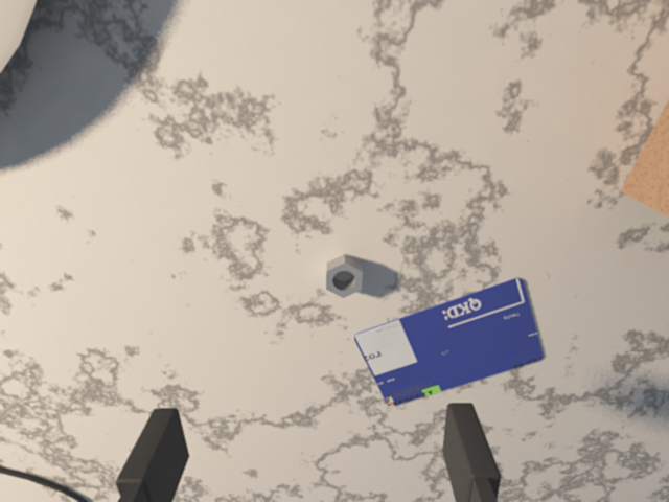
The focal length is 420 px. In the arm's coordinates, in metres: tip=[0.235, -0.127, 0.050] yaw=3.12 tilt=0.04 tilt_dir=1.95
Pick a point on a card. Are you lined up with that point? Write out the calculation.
Card: at (452, 343)
Where the gripper would land: (320, 281)
Offset right in the image: about 0.066 m
Offset up in the image: about -0.039 m
Image right, in the arm's axes = (cos(yaw), sin(yaw)) = (cos(3.12), sin(3.12)) = (-1.000, 0.022)
Image up, in the arm's axes = (-sin(yaw), cos(yaw)) = (-0.022, -1.000)
Move = offset right * image right + offset up * image up = 0.066 * (-1.000, 0.022) + (-0.039) * (-0.022, -1.000) = (-0.065, 0.040) m
Target = tip + move = (0.235, -0.127) + (-0.065, 0.040) = (0.170, -0.087) m
Distance to move = sqrt((-0.065)^2 + 0.040^2) = 0.076 m
Lined up (within 0.02 m)? 0.076 >= 0.02, so no
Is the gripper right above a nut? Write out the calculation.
Nut: at (346, 284)
Where the gripper would land: (320, 281)
Offset right in the image: about 0.013 m
Offset up in the image: about 0.000 m
Image right, in the arm's axes = (cos(yaw), sin(yaw)) = (cos(3.12), sin(3.12)) = (-1.000, 0.022)
Image up, in the arm's axes = (-sin(yaw), cos(yaw)) = (-0.022, -1.000)
Move = offset right * image right + offset up * image up = 0.013 * (-1.000, 0.022) + 0.000 * (-0.022, -1.000) = (-0.013, 0.000) m
Target = tip + move = (0.235, -0.127) + (-0.013, 0.000) = (0.222, -0.127) m
Distance to move = sqrt((-0.013)^2 + 0.000^2) = 0.013 m
Lined up (within 0.02 m)? 0.013 < 0.02, so yes
